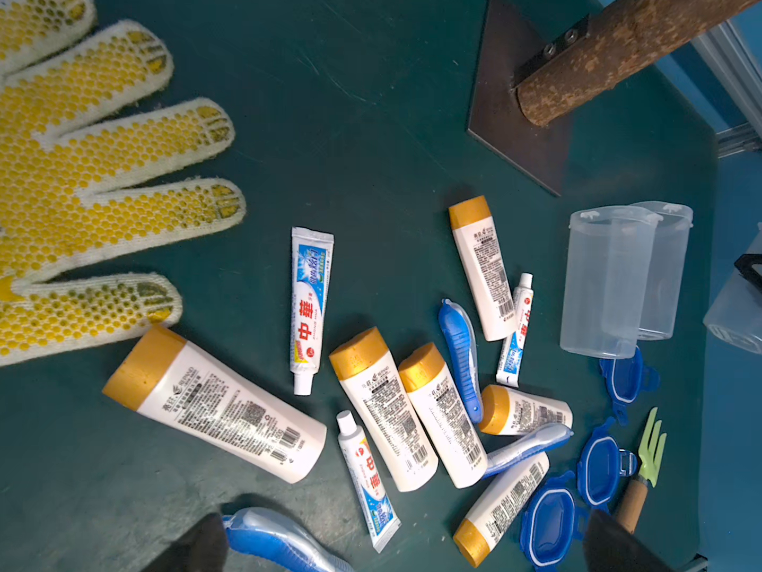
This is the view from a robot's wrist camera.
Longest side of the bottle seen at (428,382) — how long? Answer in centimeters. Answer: 12.3 cm
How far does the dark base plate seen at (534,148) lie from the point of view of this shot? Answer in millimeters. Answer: 367 mm
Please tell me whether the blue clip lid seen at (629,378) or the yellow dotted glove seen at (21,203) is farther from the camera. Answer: the blue clip lid
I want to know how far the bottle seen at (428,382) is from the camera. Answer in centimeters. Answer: 27.4 cm
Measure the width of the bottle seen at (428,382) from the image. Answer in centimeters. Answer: 3.6 cm
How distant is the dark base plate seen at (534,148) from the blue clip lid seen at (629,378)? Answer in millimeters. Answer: 314 mm
